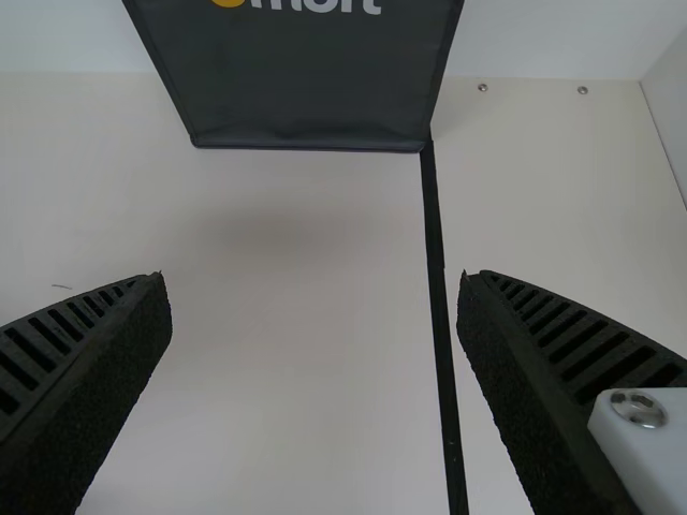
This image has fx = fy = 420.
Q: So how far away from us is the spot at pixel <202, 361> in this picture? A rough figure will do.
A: 42 cm.
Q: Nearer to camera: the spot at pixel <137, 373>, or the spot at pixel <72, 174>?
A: The spot at pixel <137, 373>.
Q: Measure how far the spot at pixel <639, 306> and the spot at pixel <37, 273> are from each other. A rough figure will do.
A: 66 cm.
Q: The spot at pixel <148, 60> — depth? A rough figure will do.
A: 57 cm.
